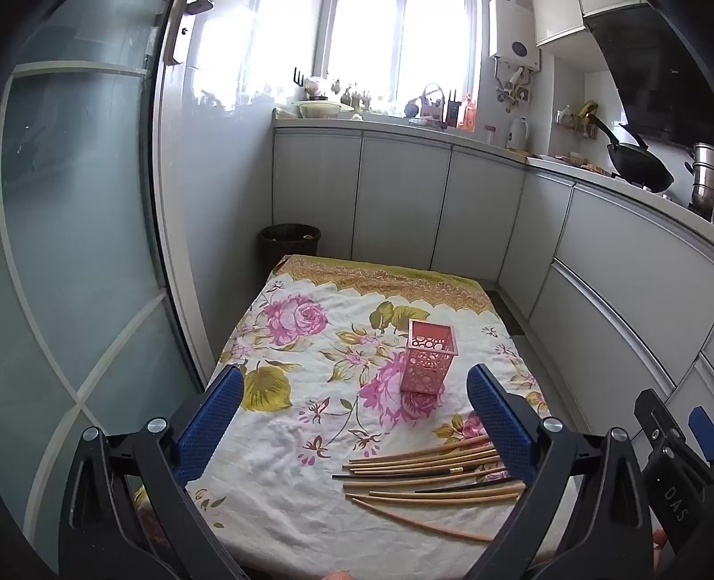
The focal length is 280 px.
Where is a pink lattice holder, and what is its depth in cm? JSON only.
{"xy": [432, 351], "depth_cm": 38.9}
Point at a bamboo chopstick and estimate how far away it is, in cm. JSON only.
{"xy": [413, 522], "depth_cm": 23.8}
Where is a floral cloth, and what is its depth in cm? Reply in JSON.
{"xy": [318, 345], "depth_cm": 51.6}
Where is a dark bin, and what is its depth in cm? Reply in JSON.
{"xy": [286, 232], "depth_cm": 121.4}
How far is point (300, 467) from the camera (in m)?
0.30
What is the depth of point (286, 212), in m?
1.24
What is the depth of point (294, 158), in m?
1.11
